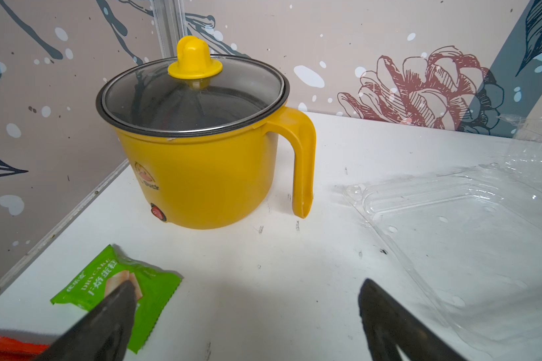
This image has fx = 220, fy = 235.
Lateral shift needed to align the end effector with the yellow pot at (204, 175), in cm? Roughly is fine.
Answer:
3 centimeters left or so.
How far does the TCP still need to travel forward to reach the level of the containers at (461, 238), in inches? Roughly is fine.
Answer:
Something like 4 inches.
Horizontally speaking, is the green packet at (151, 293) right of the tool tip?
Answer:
No
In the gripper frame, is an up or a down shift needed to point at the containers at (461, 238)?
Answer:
Go down.
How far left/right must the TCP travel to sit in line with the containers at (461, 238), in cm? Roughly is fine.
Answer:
Maybe 22 centimeters right.
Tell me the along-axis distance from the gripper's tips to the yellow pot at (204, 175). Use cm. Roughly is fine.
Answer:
9 centimeters in the pointing direction.
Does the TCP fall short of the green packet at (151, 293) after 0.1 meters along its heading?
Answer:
No
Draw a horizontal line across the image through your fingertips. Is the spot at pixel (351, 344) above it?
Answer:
No.
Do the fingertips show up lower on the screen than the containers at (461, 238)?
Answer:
Yes.
